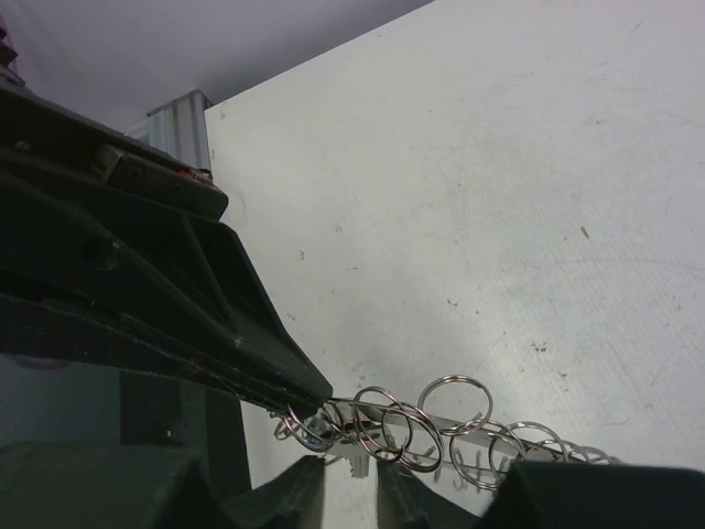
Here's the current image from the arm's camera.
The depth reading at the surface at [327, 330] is forty-one centimetres.
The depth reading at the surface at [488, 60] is forty-six centimetres.
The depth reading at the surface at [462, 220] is forty centimetres.
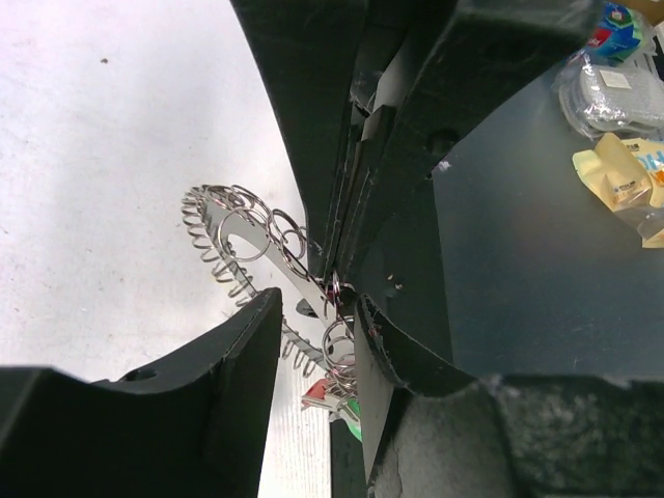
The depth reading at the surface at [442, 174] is fifty centimetres.
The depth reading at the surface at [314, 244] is thirteen centimetres.
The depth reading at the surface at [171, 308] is thirty-seven centimetres.
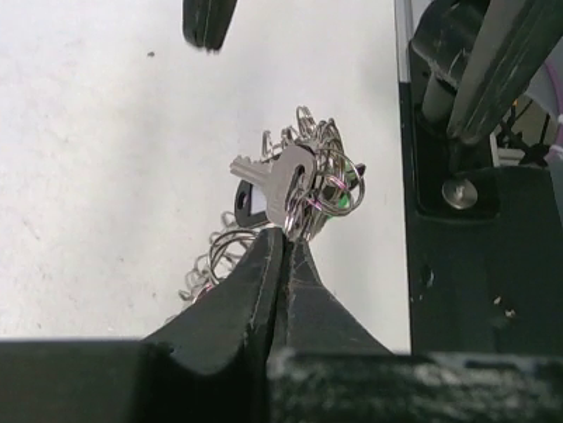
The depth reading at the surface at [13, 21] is fifty-five centimetres.
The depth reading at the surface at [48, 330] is forty centimetres.
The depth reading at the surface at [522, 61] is twelve centimetres.
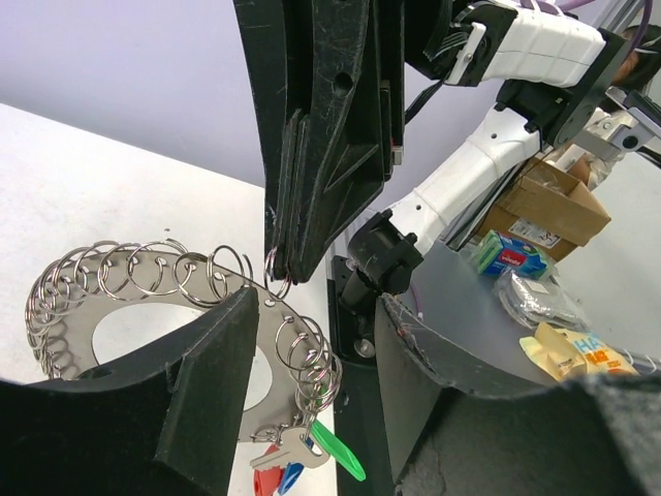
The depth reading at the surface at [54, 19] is sixty centimetres.
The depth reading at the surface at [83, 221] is fifty-two centimetres.
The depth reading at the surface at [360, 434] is forty-five centimetres.
